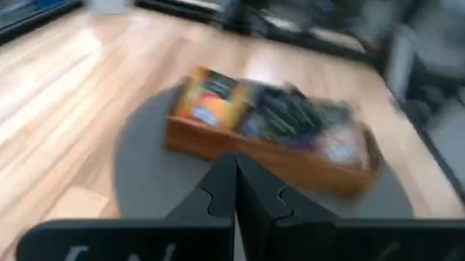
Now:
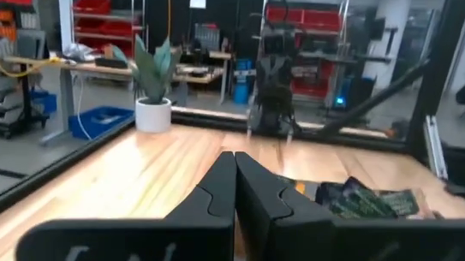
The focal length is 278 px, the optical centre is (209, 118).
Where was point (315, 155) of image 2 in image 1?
[280, 58]
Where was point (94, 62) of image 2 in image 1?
out of view
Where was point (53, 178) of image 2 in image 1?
out of view
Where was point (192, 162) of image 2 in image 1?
[146, 51]
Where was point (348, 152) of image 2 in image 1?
[313, 58]
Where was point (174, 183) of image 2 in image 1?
[121, 72]
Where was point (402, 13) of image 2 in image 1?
out of view
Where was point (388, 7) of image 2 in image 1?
out of view
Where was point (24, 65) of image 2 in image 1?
out of view
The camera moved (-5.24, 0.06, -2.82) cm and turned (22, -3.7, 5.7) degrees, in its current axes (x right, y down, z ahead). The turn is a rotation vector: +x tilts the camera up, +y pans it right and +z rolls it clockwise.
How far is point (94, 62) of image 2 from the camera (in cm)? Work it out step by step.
In image 1: out of view, so can't triangulate
Depth by eye ≈ 242.6 cm
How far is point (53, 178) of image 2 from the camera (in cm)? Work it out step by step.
In image 1: out of view, so can't triangulate
Depth by eye ≈ 47.3 cm
